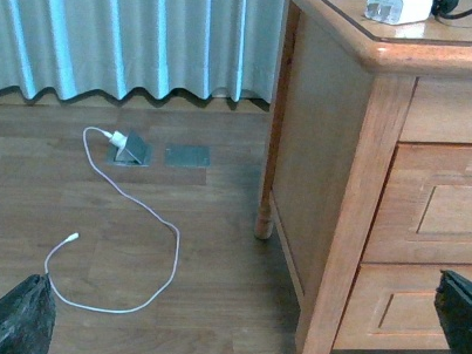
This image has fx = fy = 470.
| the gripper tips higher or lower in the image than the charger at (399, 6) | lower |
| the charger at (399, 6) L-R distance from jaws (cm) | right 17 |
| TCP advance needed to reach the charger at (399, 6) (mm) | 350 |
